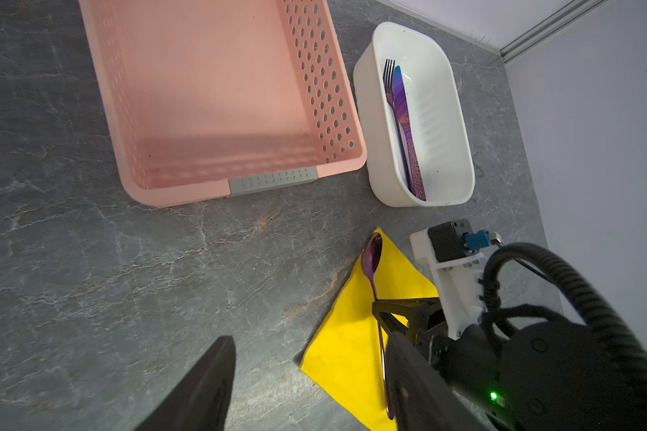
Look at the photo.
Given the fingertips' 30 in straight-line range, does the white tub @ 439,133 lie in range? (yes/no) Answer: Yes.
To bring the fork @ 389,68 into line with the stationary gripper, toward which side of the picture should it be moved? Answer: Left.
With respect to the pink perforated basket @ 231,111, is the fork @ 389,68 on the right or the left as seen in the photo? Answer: Right.
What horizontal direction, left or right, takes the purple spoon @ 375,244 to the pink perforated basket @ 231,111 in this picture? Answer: Left.
